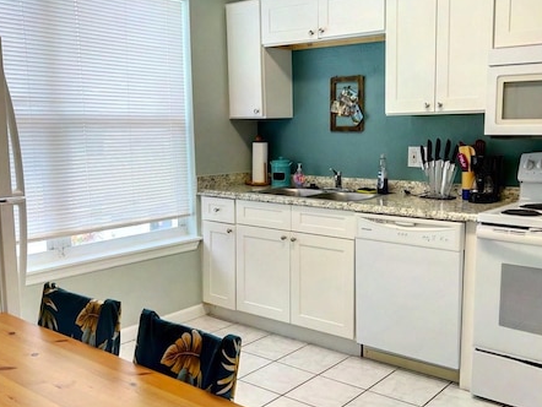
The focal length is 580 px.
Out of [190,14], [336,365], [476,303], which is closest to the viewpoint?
[476,303]

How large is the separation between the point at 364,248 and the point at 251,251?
2.94 ft

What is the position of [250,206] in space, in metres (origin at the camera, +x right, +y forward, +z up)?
(-0.13, 3.77, -0.02)

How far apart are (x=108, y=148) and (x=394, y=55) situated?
1.80m

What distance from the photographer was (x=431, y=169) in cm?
336

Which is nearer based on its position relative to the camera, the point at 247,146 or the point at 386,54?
the point at 386,54

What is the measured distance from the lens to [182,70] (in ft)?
13.1

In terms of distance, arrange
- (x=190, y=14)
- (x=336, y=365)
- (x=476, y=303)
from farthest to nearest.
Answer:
(x=190, y=14) > (x=336, y=365) > (x=476, y=303)

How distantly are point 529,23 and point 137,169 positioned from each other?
2.42 metres

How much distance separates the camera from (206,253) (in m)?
4.12

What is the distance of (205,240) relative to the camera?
13.5ft

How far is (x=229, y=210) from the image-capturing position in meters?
3.91

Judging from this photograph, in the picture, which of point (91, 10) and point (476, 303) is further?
point (91, 10)

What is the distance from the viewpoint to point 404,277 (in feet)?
10.0

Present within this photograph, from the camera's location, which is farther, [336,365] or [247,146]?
[247,146]

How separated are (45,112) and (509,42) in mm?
2487

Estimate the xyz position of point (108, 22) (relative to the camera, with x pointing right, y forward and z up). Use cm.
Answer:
(-97, 354, 109)

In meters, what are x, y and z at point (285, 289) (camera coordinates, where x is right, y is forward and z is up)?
(0.09, 3.65, -0.55)

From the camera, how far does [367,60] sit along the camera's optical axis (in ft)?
12.5

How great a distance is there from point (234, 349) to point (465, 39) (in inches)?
90.0

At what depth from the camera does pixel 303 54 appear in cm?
416

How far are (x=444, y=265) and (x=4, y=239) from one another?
2.00 metres

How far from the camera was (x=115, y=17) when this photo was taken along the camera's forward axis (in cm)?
358
